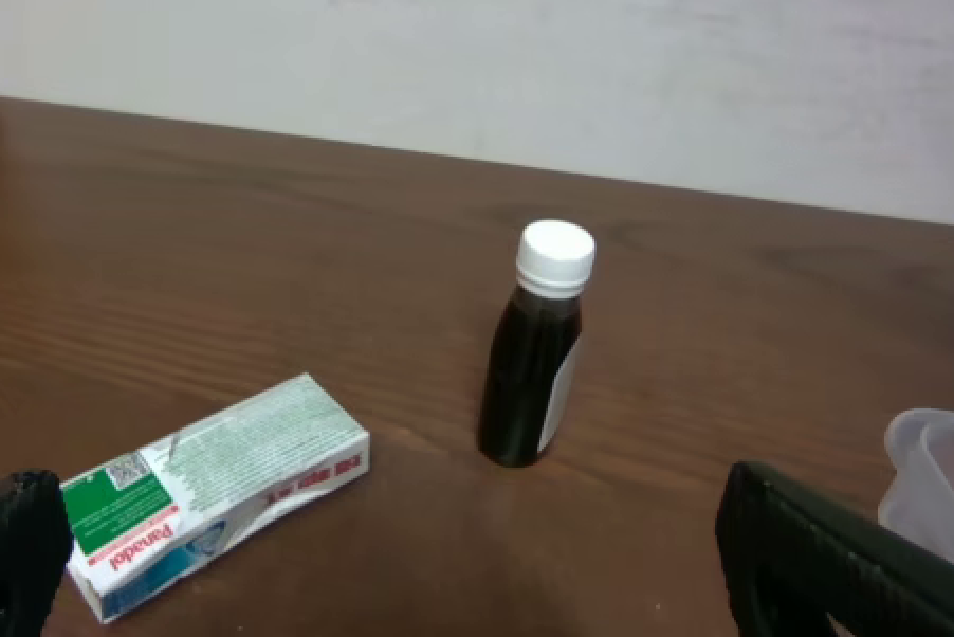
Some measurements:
1. How far forward until the jaws are level with the white cap? Tell me briefly.
About 6.9 inches, forward only.
2. Operator question: how far should I jog the arm left/right and up/down to center on the green-and-white Panadol box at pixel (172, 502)? Tell me briefly.
Go 3.0 inches to the left and 4.8 inches down.
3. Operator question: how far should I jog the arm left/right and up/down to center on the container at pixel (948, 513)? Tell me briefly.
Approximately 6.0 inches to the right and 2.7 inches down.
4. What is the depth value of the container at pixel (948, 513)? Tell me briefly.
That's 7.1 inches.
5. How far is the green-and-white Panadol box in front of your fingers, counting only the direction they point? Tell me briefly.
4.6 inches.
6. Figure out whether the bottle lies left or right of the hand. Tell me briefly.
Easy: right.
